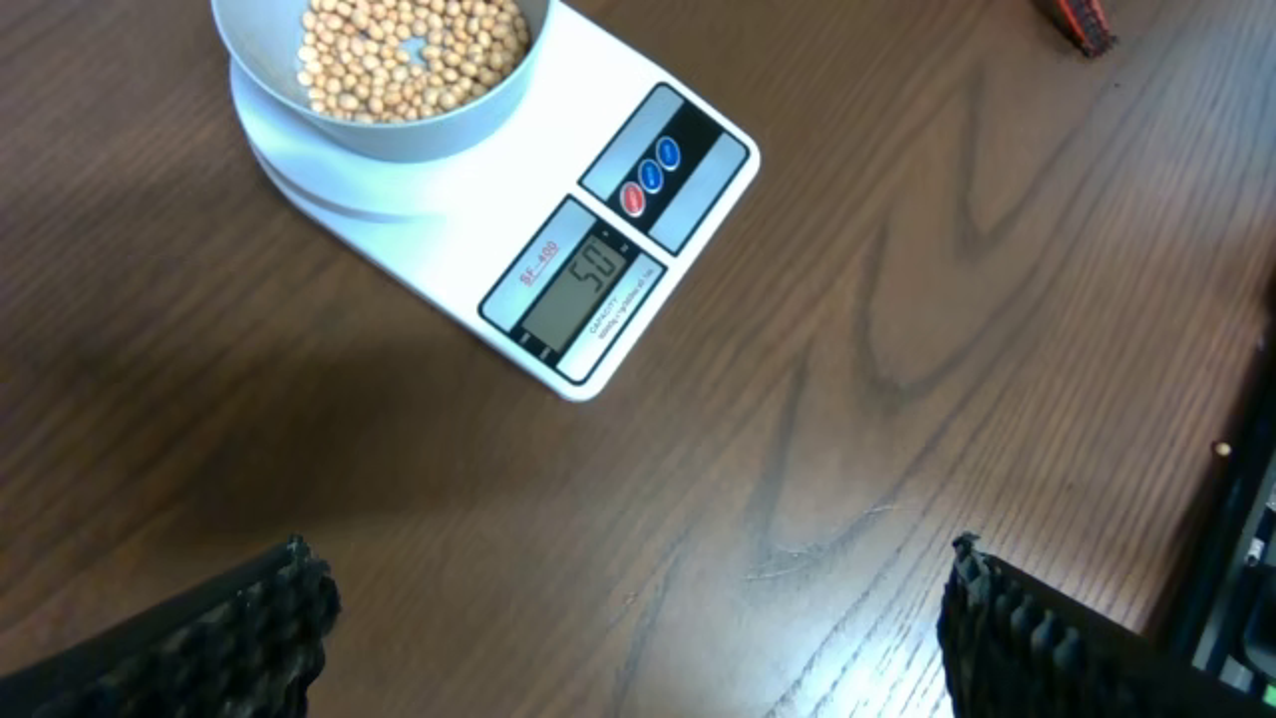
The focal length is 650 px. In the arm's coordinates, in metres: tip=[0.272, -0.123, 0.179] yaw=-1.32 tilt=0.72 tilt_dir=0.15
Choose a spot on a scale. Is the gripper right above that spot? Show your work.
Scale: at (543, 230)
Going straight down, the gripper lands at: (603, 551)
Offset right in the picture ≈ -0.031 m
Offset up in the picture ≈ 0.134 m
Picture right, in the arm's axes = (cos(yaw), sin(yaw)) = (cos(-1.32), sin(-1.32)) = (0.248, -0.969)
Picture up, in the arm's axes = (-sin(yaw), cos(yaw)) = (0.969, 0.248)
Move = offset right × picture right + offset up × picture up = -0.031 × (0.248, -0.969) + 0.134 × (0.969, 0.248) = (0.122, 0.063) m
Target = tip + move = (0.272, -0.123) + (0.122, 0.063) = (0.394, -0.060) m
Length of the move = √(0.122² + 0.063²) = 0.137 m
Lined up (within 0.02 m)? 0.137 ≥ 0.02, so no
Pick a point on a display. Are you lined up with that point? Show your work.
Display: at (591, 272)
Going straight down, the gripper lands at: (603, 551)
Offset right in the picture ≈ -0.009 m
Offset up in the picture ≈ 0.117 m
Picture right, in the arm's axes = (cos(yaw), sin(yaw)) = (cos(-1.32), sin(-1.32)) = (0.248, -0.969)
Picture up, in the arm's axes = (-sin(yaw), cos(yaw)) = (0.969, 0.248)
Move = offset right × picture right + offset up × picture up = -0.009 × (0.248, -0.969) + 0.117 × (0.969, 0.248) = (0.111, 0.038) m
Target = tip + move = (0.272, -0.123) + (0.111, 0.038) = (0.383, -0.085) m
Length of the move = √(0.111² + 0.038²) = 0.117 m
Lined up (within 0.02 m)? 0.117 ≥ 0.02, so no
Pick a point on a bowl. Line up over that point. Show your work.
Bowl: at (423, 136)
Going straight down, the gripper lands at: (603, 551)
Offset right in the picture ≈ -0.071 m
Offset up in the picture ≈ 0.143 m
Picture right, in the arm's axes = (cos(yaw), sin(yaw)) = (cos(-1.32), sin(-1.32)) = (0.248, -0.969)
Picture up, in the arm's axes = (-sin(yaw), cos(yaw)) = (0.969, 0.248)
Move = offset right × picture right + offset up × picture up = -0.071 × (0.248, -0.969) + 0.143 × (0.969, 0.248) = (0.121, 0.104) m
Target = tip + move = (0.272, -0.123) + (0.121, 0.104) = (0.393, -0.019) m
Length of the move = √(0.121² + 0.104²) = 0.160 m
Lined up to begin with (within 0.02 m)? 0.160 ≥ 0.02, so no
